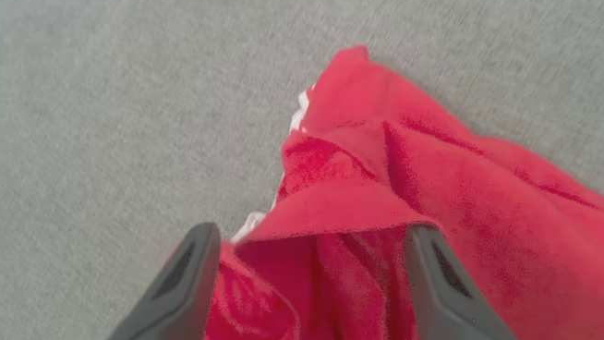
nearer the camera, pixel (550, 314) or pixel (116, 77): Pixel (550, 314).
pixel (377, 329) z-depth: 0.145 m.
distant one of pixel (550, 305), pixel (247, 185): Pixel (247, 185).
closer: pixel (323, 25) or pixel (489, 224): Pixel (489, 224).
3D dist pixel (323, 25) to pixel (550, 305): 0.139 m.
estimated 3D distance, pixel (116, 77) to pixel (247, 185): 0.101 m.
